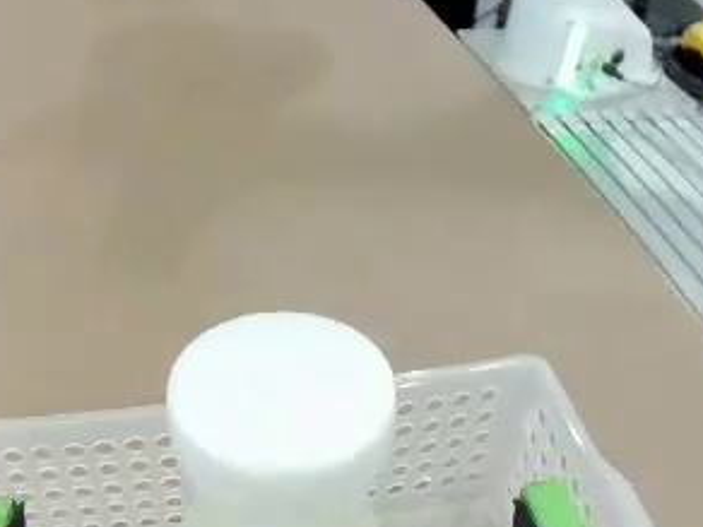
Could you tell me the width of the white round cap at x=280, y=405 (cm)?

The white round cap at x=280, y=405: about 4.6 cm.

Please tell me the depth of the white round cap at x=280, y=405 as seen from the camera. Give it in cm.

Roughly 17.4 cm from the viewpoint.

